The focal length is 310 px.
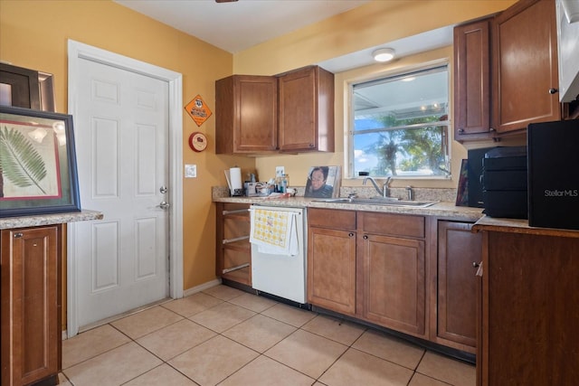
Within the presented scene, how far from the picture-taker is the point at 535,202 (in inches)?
48.7

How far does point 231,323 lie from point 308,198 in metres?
1.31

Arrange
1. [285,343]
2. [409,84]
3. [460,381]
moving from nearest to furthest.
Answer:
1. [460,381]
2. [285,343]
3. [409,84]

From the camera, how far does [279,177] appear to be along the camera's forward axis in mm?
3369

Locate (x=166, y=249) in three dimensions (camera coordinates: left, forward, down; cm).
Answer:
(116, 293, 53)

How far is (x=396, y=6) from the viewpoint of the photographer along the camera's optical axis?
7.73ft

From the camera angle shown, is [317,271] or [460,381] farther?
[317,271]

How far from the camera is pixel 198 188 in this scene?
3.11 metres

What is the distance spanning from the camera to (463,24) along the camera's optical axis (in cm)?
211

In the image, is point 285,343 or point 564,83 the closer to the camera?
point 564,83

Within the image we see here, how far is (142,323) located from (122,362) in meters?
0.53

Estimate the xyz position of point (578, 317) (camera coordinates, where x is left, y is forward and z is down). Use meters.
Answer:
(-1.10, 1.17, 0.47)

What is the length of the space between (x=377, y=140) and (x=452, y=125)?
0.64 meters

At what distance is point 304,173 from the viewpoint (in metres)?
3.22

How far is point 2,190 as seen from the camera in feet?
4.89

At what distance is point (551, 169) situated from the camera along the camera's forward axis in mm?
1210

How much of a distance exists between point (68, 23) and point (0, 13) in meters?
0.38

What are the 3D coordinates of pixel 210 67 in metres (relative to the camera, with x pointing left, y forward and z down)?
(0.83, 3.24, -1.32)

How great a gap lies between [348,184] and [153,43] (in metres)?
2.18

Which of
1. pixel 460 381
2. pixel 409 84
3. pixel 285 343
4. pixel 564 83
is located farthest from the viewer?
pixel 409 84

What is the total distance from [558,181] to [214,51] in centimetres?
314

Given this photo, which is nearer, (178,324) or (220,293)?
(178,324)

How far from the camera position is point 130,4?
2523 millimetres
